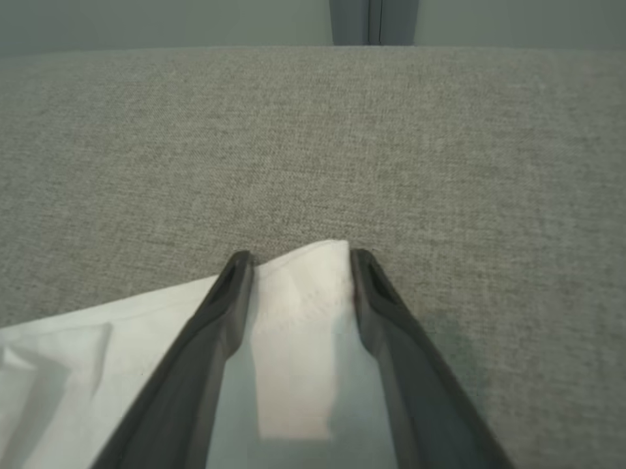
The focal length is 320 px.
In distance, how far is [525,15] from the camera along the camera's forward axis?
1.114 feet

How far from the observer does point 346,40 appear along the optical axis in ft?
1.248

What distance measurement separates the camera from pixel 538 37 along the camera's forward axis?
358mm

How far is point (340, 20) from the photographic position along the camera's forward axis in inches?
14.23

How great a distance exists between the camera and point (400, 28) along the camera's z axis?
1.212ft

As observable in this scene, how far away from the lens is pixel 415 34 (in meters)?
0.380

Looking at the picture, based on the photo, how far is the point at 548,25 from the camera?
1.127 feet

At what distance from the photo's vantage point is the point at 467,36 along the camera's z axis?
373mm
